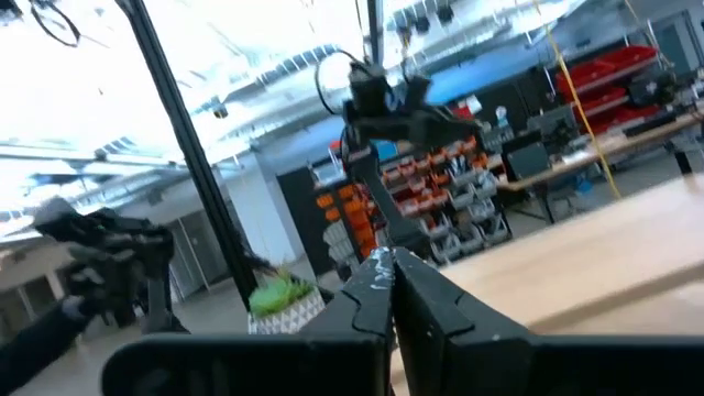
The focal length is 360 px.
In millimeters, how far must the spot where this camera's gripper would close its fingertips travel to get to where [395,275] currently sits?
22

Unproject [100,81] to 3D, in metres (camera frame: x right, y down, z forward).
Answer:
(-2.149, -1.009, 3.011)

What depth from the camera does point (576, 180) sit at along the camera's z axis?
128.72 inches

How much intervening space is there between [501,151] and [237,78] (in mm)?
2693

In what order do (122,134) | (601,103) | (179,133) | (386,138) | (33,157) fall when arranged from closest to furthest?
(386,138)
(179,133)
(33,157)
(122,134)
(601,103)

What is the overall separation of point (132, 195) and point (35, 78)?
1906 millimetres

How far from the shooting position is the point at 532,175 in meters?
2.215

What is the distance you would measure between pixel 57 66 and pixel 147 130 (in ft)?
3.891

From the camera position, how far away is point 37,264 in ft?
13.308

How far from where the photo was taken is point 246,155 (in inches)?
182.60

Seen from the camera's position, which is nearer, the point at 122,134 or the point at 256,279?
the point at 256,279

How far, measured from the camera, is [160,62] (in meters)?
0.743

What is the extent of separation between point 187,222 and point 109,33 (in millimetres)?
2348

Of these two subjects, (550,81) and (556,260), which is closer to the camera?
(556,260)

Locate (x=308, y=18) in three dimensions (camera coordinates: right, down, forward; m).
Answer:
(-0.401, -1.628, 3.177)

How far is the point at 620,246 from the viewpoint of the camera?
312 millimetres

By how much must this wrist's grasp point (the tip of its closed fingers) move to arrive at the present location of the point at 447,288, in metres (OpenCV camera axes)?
(0.009, 0.000, -0.034)

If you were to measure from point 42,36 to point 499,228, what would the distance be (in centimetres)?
336.4

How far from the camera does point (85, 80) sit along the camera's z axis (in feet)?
9.652

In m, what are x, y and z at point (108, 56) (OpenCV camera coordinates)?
(-1.948, -1.145, 2.815)

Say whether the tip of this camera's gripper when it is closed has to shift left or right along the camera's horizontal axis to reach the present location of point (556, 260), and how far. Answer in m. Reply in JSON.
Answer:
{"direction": "right", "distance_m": 0.183}

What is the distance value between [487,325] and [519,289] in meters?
0.282

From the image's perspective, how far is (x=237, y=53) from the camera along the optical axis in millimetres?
3314

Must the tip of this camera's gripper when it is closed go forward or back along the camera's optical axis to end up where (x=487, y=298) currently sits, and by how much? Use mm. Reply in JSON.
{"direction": "forward", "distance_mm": 207}

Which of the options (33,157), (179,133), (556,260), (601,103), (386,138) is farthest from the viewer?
(601,103)

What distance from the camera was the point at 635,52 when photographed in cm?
409.3

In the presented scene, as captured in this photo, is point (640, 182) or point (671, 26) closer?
point (640, 182)
